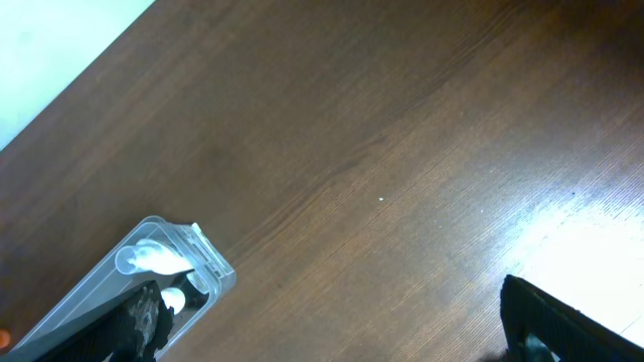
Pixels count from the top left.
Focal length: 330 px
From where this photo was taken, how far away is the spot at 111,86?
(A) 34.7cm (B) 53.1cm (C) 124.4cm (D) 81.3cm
B

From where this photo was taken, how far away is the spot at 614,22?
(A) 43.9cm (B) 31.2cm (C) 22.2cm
A

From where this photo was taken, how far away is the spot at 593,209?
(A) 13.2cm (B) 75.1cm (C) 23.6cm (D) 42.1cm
D

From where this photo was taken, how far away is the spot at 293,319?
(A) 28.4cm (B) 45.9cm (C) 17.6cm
B

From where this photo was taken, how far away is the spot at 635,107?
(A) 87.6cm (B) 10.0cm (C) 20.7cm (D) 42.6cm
D

